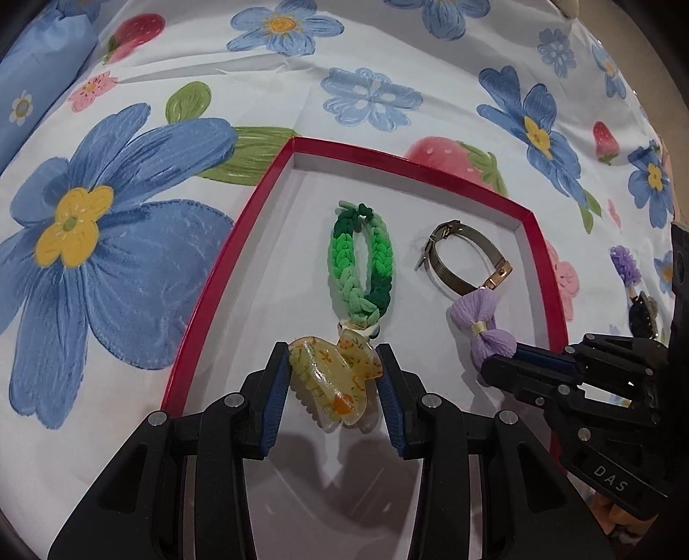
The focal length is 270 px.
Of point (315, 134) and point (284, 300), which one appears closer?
point (284, 300)

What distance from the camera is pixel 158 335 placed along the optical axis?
0.361ft

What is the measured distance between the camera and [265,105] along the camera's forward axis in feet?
0.667

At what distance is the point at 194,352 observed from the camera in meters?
0.103

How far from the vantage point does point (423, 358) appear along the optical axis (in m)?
0.136

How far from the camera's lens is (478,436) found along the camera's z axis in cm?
6.1

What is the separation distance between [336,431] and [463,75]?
1.505ft

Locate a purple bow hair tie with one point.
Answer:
(485, 330)

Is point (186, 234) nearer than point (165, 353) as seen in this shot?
No

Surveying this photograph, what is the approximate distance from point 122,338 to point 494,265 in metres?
0.238

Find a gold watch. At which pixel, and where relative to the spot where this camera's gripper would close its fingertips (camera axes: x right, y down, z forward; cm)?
[465, 259], offset (9.5, -5.2, 4.1)

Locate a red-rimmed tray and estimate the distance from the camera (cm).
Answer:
[536, 241], 16.8 cm

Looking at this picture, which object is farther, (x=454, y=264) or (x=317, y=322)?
(x=454, y=264)

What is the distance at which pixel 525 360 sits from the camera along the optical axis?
0.358 feet

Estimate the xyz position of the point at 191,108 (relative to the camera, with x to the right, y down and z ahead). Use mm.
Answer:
(-131, -163, 183)

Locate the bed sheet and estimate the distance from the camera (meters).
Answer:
(129, 216), 0.134 meters

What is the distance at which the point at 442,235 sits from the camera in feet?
0.565

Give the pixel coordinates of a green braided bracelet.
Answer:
[364,263]

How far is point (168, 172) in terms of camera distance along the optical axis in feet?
0.498

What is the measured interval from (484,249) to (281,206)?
0.484 ft

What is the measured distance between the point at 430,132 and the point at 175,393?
0.295 m

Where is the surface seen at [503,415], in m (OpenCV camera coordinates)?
(0.054, 0.042, 0.063)
